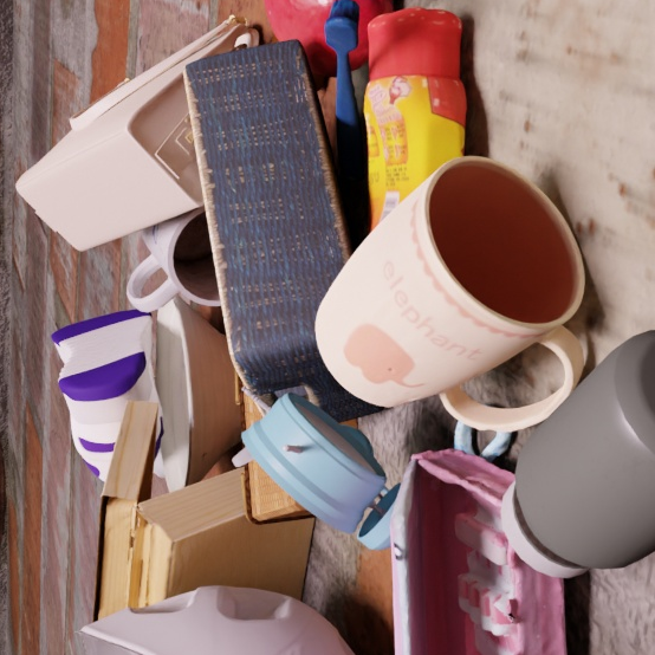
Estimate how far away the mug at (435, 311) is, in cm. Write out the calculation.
Edge pixels: (471, 155), (471, 427)
Actual size ≈ 11.9 cm
Size in the image = 427 - 155 = 272 px
Focal length ≈ 1080 px
Distance = focal length · actual size / size in the image = 1080 · 11.9 / 272 = 47.2 cm
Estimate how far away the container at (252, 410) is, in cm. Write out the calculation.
Edge pixels: (238, 378), (293, 519)
Actual size ≈ 9.8 cm
Size in the image = √((293 - 238)² + (519 - 378)²) = 151 px
Distance = focal length · actual size / size in the image = 1080 · 9.8 / 151 = 70.1 cm
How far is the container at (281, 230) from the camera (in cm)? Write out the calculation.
Edge pixels: (271, 44), (339, 421)
Actual size ≈ 22.0 cm
Size in the image = √((339 - 271)² + (421 - 44)²) = 383 px
Distance = focal length · actual size / size in the image = 1080 · 22.0 / 383 = 62.0 cm
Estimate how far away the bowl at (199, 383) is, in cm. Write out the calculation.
Edge pixels: (179, 297), (179, 489)
Actual size ≈ 16.0 cm
Size in the image = 489 - 297 = 192 px
Distance = focal length · actual size / size in the image = 1080 · 16.0 / 192 = 90.0 cm
